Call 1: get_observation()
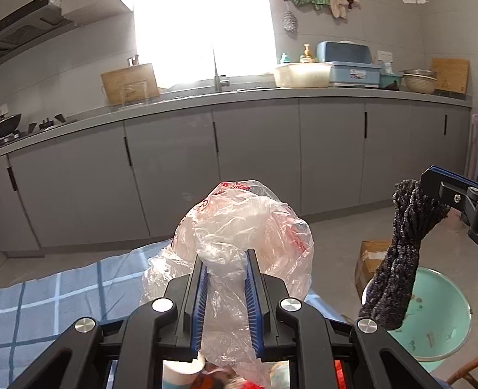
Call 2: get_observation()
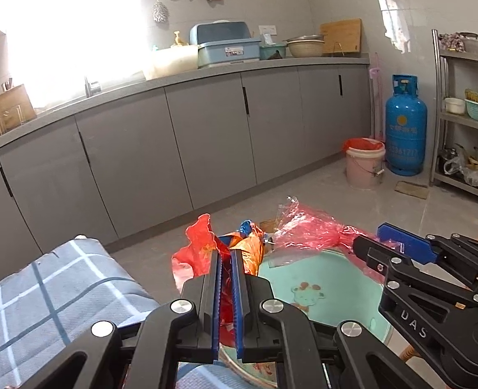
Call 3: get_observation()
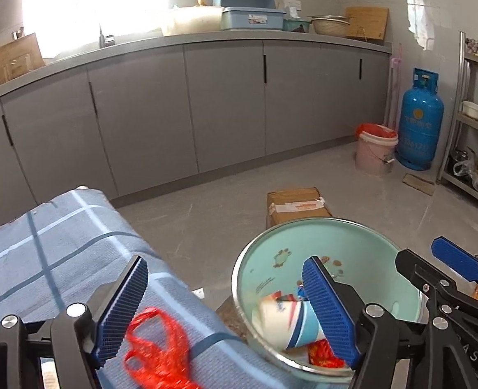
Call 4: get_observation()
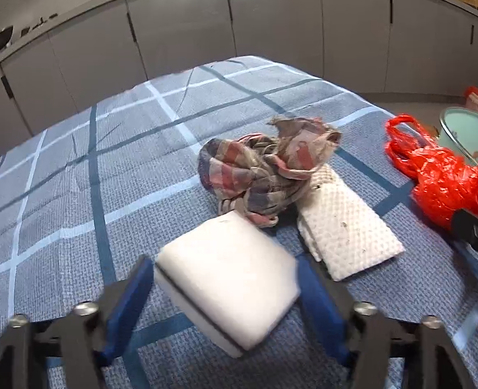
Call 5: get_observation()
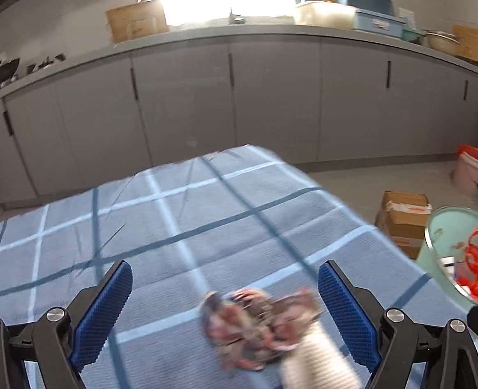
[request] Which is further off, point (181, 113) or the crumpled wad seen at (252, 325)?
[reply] Farther: point (181, 113)
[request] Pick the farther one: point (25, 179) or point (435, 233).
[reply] My answer is point (25, 179).
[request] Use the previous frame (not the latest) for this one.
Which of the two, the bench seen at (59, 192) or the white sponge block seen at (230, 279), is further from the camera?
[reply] It's the bench.
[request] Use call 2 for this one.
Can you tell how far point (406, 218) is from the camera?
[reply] Its depth is about 109.9 cm.
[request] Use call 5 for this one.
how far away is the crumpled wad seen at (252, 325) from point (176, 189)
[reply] Looks like 26.8 cm.
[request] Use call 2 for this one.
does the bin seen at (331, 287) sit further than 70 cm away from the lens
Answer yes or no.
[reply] No
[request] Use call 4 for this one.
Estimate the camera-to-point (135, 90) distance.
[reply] 37.1 cm, roughly.
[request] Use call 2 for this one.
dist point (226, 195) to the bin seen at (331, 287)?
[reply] About 108.8 cm apart.
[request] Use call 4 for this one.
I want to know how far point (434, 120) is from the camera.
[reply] I'd say 110.8 cm.
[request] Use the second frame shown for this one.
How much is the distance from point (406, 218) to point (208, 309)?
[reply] Around 134.4 cm, point to point.
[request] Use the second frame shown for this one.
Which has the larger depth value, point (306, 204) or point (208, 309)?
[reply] Point (306, 204) is more distant.
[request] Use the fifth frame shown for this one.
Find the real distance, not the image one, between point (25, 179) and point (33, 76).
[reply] Straight line: 63.1 cm.
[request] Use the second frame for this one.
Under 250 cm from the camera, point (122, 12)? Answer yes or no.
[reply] Yes
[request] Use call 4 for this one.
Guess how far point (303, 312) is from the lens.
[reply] Depth: 12.0 cm.
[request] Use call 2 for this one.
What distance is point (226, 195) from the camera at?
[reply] I'd estimate 141.5 cm.
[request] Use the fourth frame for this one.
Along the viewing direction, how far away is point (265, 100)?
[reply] It's 29.0 cm away.
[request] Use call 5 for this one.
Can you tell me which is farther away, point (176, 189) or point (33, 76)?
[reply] Point (33, 76) is further away.
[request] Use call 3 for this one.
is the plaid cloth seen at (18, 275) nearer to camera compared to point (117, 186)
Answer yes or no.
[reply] Yes
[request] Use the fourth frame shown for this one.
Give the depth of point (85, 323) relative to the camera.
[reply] It's roughly 6.1 cm from the lens.
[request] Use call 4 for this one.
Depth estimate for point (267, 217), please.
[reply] Around 14.8 cm.
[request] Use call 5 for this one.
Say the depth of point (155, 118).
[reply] Roughly 107.5 cm.
